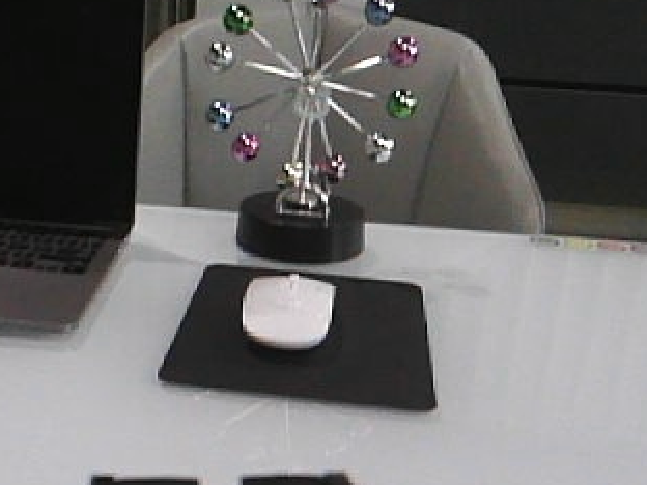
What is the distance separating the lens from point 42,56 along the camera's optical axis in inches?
31.30

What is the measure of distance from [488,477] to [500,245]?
0.380m

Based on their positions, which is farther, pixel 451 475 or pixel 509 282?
pixel 509 282

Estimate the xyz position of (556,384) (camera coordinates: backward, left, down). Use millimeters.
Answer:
(-643, -141, 87)

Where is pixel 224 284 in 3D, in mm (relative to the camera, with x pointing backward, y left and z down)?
(-741, 72, 31)

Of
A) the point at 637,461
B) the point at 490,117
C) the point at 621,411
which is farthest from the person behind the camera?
the point at 490,117

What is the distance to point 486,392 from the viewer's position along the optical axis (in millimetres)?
624

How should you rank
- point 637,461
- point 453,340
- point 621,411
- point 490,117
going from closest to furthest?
point 637,461 → point 621,411 → point 453,340 → point 490,117

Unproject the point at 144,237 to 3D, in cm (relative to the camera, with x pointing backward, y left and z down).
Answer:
(-82.3, 14.6, -0.4)

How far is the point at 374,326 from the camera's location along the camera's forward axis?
695mm

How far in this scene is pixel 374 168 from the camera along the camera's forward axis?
40.98 inches

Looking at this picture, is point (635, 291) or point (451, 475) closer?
point (451, 475)

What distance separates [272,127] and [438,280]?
0.340m

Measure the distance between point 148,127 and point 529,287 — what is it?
0.421m

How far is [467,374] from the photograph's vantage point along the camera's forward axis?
64.3 cm

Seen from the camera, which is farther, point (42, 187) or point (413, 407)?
point (42, 187)

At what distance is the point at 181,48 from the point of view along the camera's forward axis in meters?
1.069

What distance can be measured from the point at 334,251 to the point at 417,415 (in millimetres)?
245

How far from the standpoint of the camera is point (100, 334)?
0.644m

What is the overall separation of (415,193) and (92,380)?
0.524 meters

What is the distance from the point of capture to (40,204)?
0.816 metres

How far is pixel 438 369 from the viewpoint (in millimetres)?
645

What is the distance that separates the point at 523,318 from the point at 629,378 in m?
0.096
